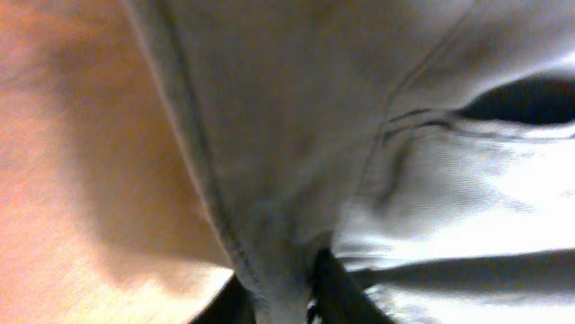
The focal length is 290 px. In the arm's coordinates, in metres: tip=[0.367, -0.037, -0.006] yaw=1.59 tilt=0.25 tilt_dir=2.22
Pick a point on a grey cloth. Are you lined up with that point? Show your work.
Grey cloth: at (290, 76)
Going straight down, the gripper lands at: (283, 254)
Gap right in the image ≈ 0.003 m
Gap up in the image ≈ 0.059 m
Image right, in the arm's axes = (cos(yaw), sin(yaw)) = (cos(1.59), sin(1.59)) = (-0.019, 1.000)
Image up, in the arm's axes = (-sin(yaw), cos(yaw)) = (-1.000, -0.019)
Move = gap right * image right + gap up * image up = 0.003 * (-0.019, 1.000) + 0.059 * (-1.000, -0.019) = (-0.059, 0.002) m
New position = tip + move = (0.367, -0.037) + (-0.059, 0.002) = (0.308, -0.035) m
Distance to move = sqrt((-0.059)^2 + 0.002^2) = 0.059 m
Lined up (within 0.02 m)? 0.059 >= 0.02, so no
